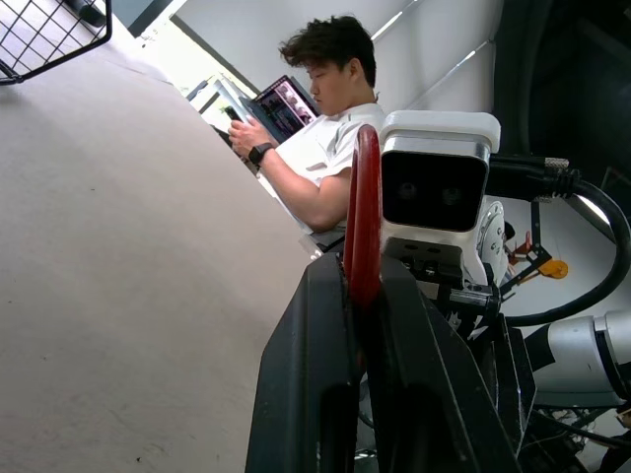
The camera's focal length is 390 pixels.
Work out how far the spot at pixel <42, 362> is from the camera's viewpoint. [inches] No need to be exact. Roughly 6 in from the viewpoint.
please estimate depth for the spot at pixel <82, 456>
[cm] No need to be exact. I'd estimate 14 cm.
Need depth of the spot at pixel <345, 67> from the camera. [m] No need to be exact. 1.12 m.
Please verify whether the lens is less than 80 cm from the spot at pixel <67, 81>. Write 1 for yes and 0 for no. 1
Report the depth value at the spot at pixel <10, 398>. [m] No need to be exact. Maybe 0.14 m.
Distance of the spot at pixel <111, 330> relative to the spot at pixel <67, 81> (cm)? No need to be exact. Straight line: 26 cm.
